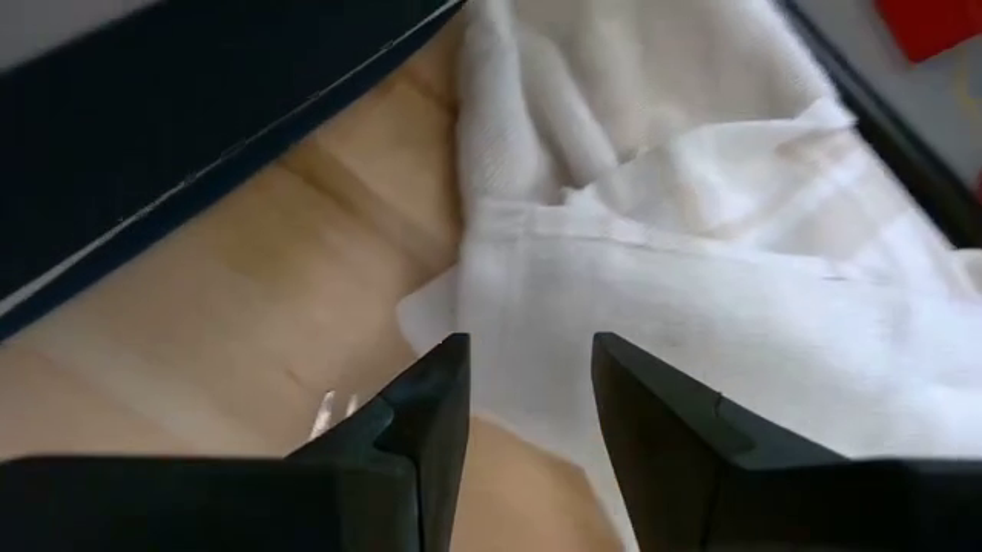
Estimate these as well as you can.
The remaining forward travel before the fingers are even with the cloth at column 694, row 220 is 1.9 inches.
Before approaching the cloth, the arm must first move 2.0 inches right and 0.7 inches up.
